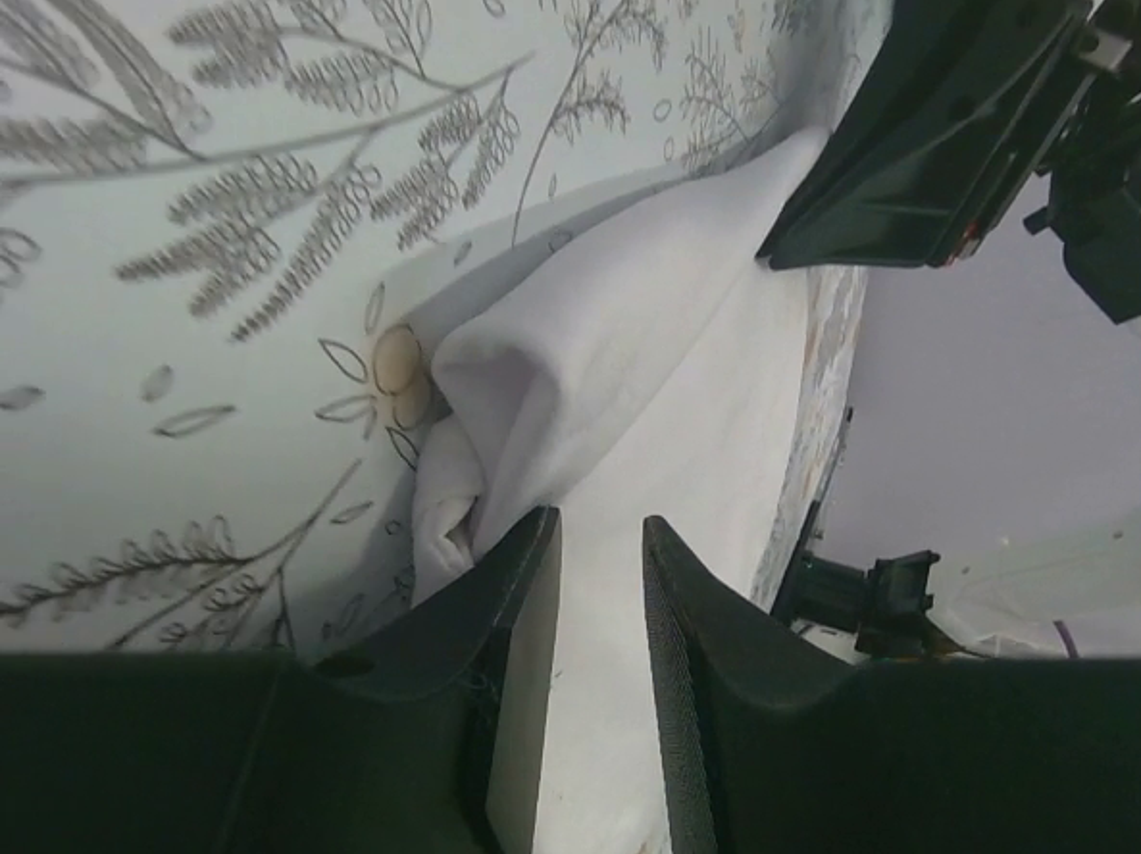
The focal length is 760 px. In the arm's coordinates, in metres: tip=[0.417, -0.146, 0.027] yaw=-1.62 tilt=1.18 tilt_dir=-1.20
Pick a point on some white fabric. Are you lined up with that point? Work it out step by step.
White fabric: pixel (622, 389)
Where the gripper would land if lowered straight down: (517, 504)
Gap right in the image ≈ 0.015 m
Gap up in the image ≈ 0.024 m
Image right, in the arm's axes = (cos(yaw), sin(yaw)) = (cos(-1.62), sin(-1.62)) = (-0.049, -0.999)
Image up, in the arm's axes = (-sin(yaw), cos(yaw)) = (0.999, -0.049)
Move = gap right × image right + gap up × image up = 0.015 × (-0.049, -0.999) + 0.024 × (0.999, -0.049) = (0.023, -0.016) m
Goal = tip + move = (0.417, -0.146) + (0.023, -0.016) = (0.440, -0.162) m
Distance to move = √(0.023² + (-0.016)²) = 0.028 m
Lined up (within 0.02 m)? 0.028 ≥ 0.02, so no
